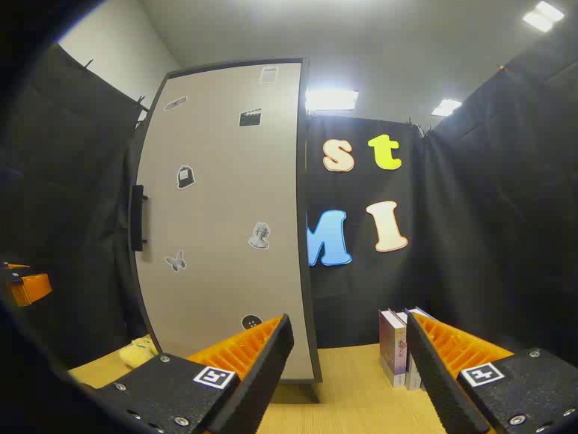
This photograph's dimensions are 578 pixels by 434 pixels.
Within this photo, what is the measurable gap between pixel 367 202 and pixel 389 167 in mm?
305

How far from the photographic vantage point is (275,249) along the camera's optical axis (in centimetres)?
43.1

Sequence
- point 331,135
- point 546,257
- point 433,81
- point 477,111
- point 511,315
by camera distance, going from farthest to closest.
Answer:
point 433,81
point 331,135
point 477,111
point 511,315
point 546,257

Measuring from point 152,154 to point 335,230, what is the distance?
3.263 feet

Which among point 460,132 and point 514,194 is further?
point 460,132

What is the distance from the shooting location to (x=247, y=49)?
1.89 metres

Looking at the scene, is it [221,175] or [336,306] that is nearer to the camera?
[221,175]

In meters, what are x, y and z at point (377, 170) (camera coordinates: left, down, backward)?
(-0.523, -0.314, -1.331)

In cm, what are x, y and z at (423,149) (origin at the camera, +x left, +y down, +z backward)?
(-77.4, -45.9, -119.4)

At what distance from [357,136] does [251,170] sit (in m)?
1.20

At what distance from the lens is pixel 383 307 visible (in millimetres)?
1089

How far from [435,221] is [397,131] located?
0.79 metres

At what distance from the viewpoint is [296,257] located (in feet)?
1.40

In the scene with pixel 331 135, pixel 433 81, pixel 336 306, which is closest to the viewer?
pixel 336 306

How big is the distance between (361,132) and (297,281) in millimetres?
1330

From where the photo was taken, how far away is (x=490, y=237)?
64.4cm

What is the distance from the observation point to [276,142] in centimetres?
44.6

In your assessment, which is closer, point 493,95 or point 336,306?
point 493,95

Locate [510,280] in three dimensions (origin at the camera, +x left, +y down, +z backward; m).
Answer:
(-0.711, 0.261, -0.515)

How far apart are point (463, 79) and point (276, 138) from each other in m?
2.98

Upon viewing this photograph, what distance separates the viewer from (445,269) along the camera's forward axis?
898 millimetres

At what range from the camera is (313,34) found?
165.1 centimetres

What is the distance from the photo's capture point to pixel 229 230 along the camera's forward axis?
1.445 ft
